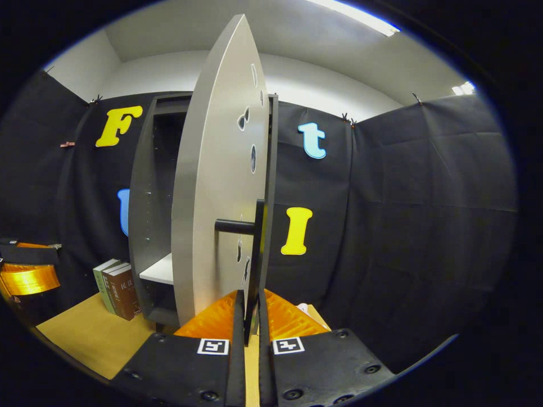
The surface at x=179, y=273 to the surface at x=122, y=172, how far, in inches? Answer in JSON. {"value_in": 37}
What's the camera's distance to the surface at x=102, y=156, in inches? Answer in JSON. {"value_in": 25}
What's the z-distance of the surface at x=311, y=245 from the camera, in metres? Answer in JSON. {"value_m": 0.99}
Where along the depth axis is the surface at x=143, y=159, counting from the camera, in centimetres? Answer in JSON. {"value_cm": 34}
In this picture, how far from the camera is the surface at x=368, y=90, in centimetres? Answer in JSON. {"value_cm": 127}
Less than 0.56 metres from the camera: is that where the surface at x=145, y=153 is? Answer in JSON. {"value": true}
